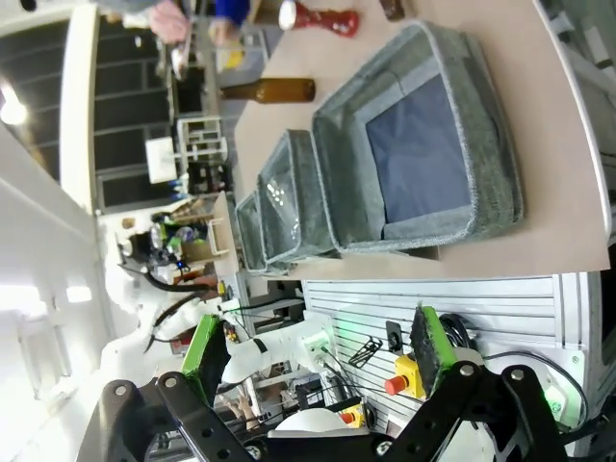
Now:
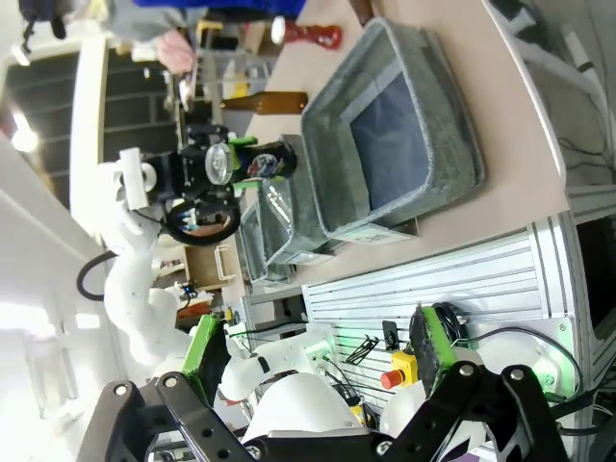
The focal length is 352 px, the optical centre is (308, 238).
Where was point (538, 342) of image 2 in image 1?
[549, 370]
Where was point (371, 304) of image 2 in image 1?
[374, 302]
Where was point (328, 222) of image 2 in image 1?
[339, 236]
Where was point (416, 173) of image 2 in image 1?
[442, 194]
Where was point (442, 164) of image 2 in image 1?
[484, 207]
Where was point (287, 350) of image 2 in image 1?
[285, 340]
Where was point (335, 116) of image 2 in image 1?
[348, 115]
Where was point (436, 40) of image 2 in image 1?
[478, 47]
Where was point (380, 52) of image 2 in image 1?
[410, 53]
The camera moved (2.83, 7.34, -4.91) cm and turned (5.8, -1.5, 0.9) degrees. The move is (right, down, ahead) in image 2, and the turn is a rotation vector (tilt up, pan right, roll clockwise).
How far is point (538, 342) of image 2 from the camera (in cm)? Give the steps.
Same point in image 1: (549, 370)
Lens distortion: too large to triangulate
Estimated depth ~ 41.2 cm
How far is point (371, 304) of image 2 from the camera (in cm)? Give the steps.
Same point in image 1: (374, 302)
Lens distortion: small
Without the rotation = (374, 302) rotated by (-5.8, 1.5, -0.9) degrees = (387, 339)
Parallax in y = 339 - 304 = 35 px
Pixels from centre = 339 - 238 = 101 px
Depth = (focal length * move down - pixels from centre * move ahead) / parallax = (352 * 7.34 - 101 * (-4.91)) / 35 = (2583.68 - (-495.91)) / 35 = 3079.59 / 35 = 88.0 cm
